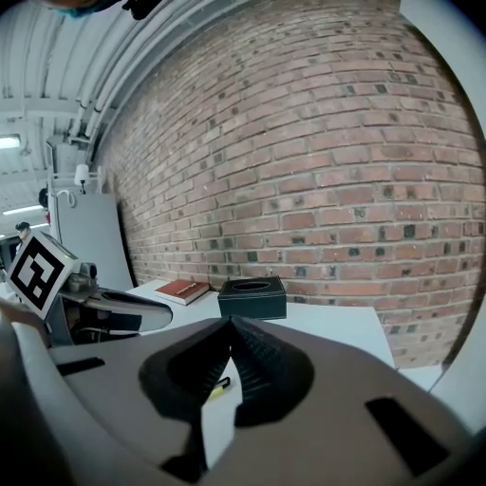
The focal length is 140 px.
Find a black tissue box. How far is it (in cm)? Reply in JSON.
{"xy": [251, 297], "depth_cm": 39.2}
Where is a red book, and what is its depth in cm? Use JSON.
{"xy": [183, 292], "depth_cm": 60.6}
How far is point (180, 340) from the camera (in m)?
0.068
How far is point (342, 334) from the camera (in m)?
0.274
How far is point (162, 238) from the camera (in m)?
0.808
